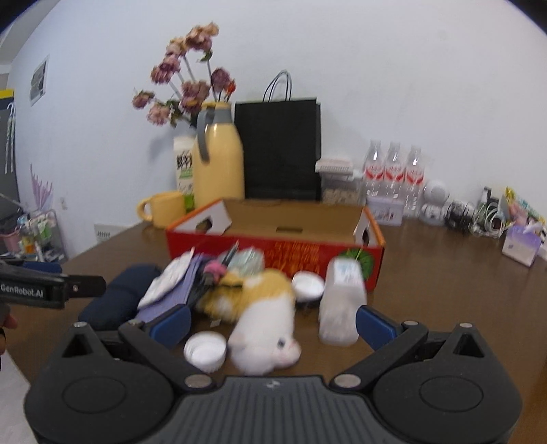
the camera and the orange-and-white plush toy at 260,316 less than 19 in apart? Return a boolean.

True

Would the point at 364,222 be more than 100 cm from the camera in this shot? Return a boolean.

False

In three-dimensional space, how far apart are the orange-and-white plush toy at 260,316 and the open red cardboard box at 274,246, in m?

0.133 m

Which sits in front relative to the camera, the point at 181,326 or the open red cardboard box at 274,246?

The point at 181,326

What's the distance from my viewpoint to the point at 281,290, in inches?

10.1 in

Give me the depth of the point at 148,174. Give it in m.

0.958 m

